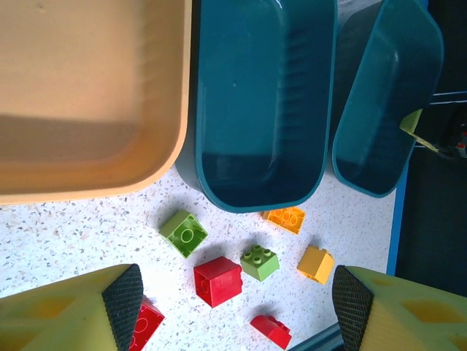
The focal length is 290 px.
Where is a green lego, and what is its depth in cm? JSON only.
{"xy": [184, 232], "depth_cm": 27.0}
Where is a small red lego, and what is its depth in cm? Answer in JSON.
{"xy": [217, 281], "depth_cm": 28.0}
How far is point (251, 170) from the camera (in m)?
0.33
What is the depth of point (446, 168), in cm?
58.3
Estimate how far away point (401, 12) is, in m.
0.36
